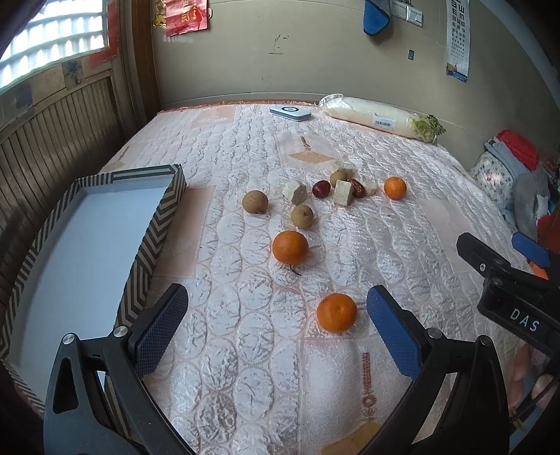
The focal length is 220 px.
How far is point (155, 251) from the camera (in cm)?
18.9
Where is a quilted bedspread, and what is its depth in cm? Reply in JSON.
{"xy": [249, 376], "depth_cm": 13.3}
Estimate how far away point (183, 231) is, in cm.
22.4
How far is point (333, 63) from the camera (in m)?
0.61
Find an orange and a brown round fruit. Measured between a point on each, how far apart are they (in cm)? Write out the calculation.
Orange: at (337, 310), depth ~ 14.9 cm
Brown round fruit: at (255, 201), depth ~ 23.1 cm
Difference in the image plane ~ 11.3 cm
Depth difference = 23.1 - 14.9 = 8.2 cm
Straight-line distance = sqrt(difference in the image plane**2 + depth difference**2) = sqrt(11.3**2 + 8.2**2) = 14.0 cm
